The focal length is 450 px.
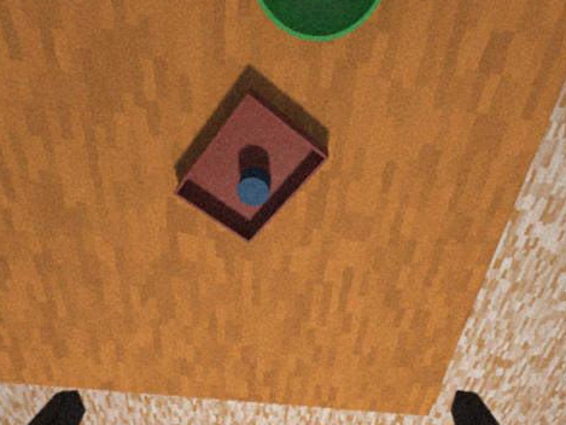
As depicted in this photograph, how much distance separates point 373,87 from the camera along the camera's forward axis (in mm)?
336

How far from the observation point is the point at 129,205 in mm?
400

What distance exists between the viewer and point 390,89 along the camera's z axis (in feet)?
1.10

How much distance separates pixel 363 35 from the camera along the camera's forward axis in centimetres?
31.9

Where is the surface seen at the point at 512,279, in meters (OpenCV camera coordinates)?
(0.742, 0.217, 1.425)

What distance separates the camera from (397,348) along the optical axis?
47.0 centimetres

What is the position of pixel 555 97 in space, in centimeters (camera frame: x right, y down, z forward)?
(20.0, -8.4, 33.1)

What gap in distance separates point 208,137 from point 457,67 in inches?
7.57

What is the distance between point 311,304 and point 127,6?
0.964 ft

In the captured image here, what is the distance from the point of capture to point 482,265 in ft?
1.34

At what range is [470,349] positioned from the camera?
1594mm

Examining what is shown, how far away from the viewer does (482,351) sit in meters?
1.60

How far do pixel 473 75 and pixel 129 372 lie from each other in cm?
45.7
